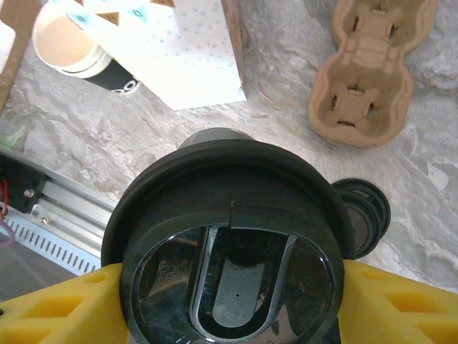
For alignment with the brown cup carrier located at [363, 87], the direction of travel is right.
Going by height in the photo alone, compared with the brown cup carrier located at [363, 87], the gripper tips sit lower.
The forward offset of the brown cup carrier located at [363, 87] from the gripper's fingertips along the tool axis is 29.3 centimeters.
